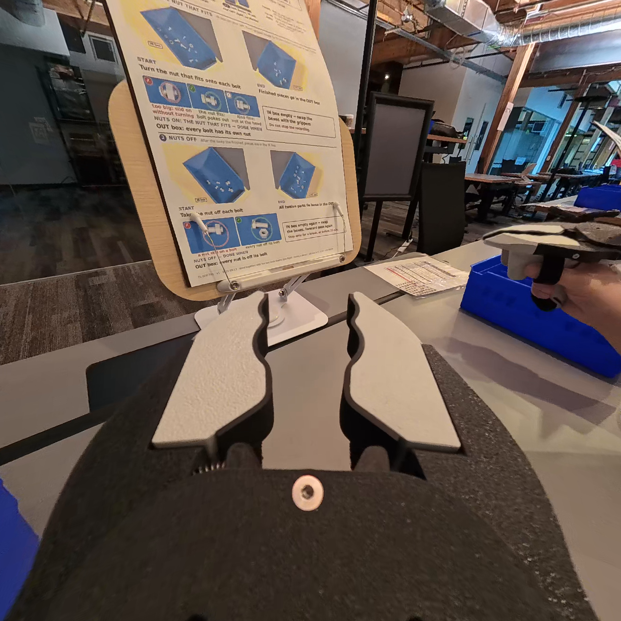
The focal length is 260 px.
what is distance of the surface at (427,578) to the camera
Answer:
around 0.040 meters
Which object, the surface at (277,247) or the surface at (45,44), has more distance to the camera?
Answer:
the surface at (45,44)
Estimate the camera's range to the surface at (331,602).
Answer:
around 0.038 meters
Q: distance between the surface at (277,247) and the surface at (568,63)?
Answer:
around 7.341 meters
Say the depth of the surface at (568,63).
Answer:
around 4.465 meters
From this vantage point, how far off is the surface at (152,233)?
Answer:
around 0.284 meters
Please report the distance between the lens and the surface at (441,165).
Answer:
around 1.230 meters
